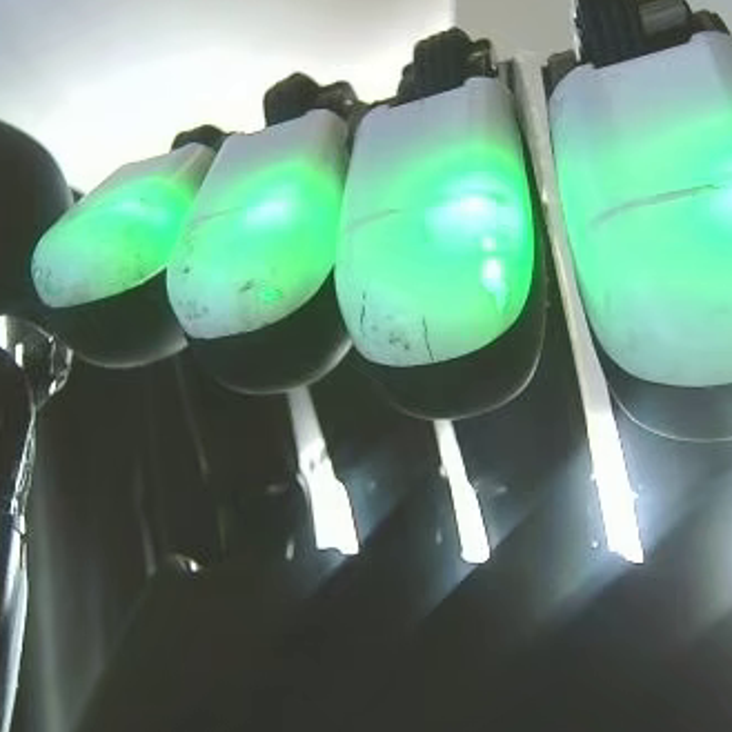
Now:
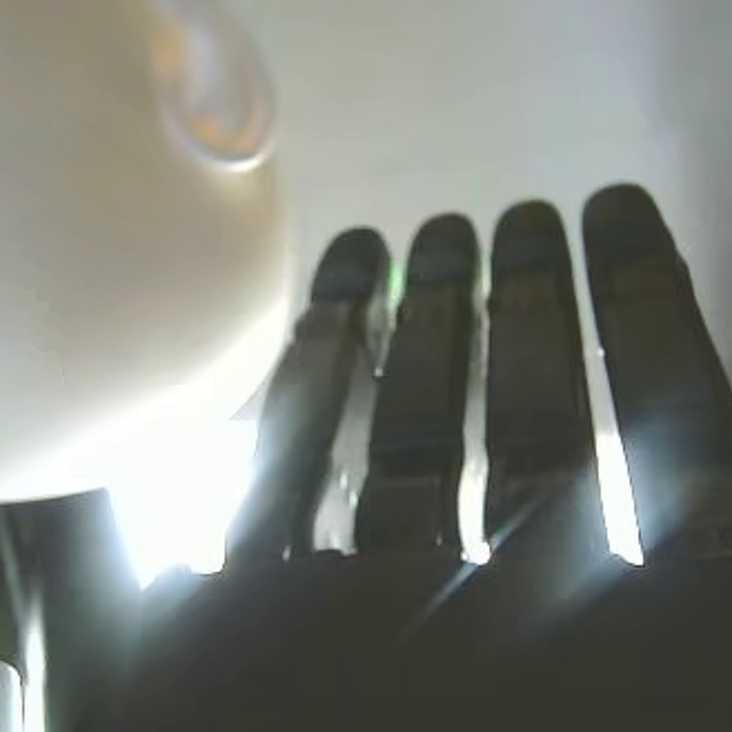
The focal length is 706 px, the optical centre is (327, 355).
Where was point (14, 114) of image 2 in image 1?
out of view
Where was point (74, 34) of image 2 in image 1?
out of view
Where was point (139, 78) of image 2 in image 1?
out of view
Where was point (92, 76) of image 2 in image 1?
out of view
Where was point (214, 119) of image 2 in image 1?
out of view
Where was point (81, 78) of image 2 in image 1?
out of view
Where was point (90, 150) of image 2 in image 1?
out of view
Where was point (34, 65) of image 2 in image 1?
out of view
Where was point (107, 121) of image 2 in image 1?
out of view
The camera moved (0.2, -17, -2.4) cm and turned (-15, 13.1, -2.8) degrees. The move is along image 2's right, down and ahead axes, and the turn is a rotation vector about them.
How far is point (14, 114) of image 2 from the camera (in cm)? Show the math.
Same point in image 1: out of view, so can't triangulate
Depth by eye ≈ 15.4 cm
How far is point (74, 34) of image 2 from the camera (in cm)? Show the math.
Same point in image 1: out of view, so can't triangulate
Depth by eye ≈ 16.0 cm
